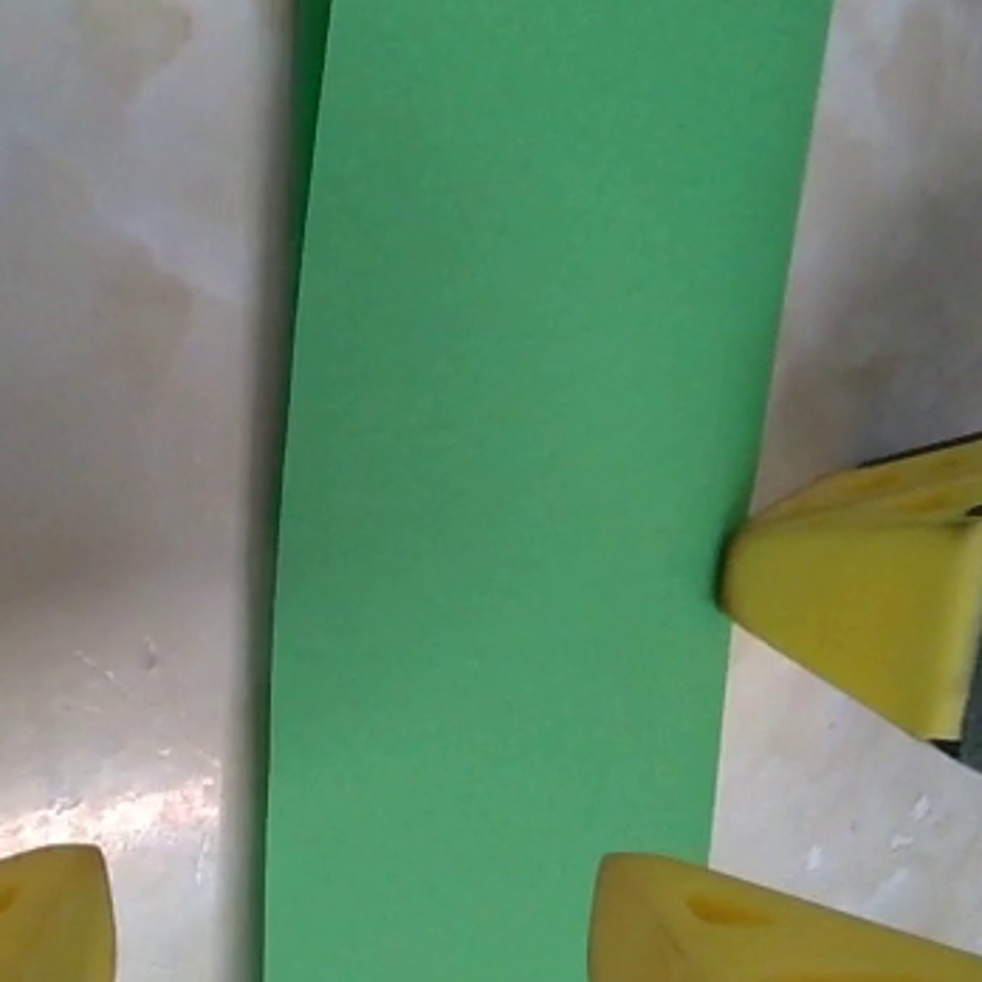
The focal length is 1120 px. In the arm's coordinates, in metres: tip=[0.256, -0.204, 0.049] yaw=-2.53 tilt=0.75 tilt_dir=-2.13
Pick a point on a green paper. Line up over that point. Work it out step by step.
Green paper: pixel (582, 4)
Going straight down, the gripper lands at: (144, 775)
Error right in the picture ≈ 0.063 m
Error up in the picture ≈ 0.086 m
Picture right, in the arm's axes = (cos(yaw), sin(yaw)) = (cos(-2.53), sin(-2.53)) = (-0.819, -0.574)
Picture up, in the arm's axes = (-sin(yaw), cos(yaw)) = (0.574, -0.819)
Move = error right · picture right + error up · picture up = 0.063 · (-0.819, -0.574) + 0.086 · (0.574, -0.819) = (-0.002, -0.107) m
New position = tip + move = (0.256, -0.204) + (-0.002, -0.107) = (0.254, -0.311) m
Length of the move = √((-0.002)² + (-0.107)²) = 0.107 m
Lined up to begin with (within 0.02 m)? 0.107 ≥ 0.02, so no
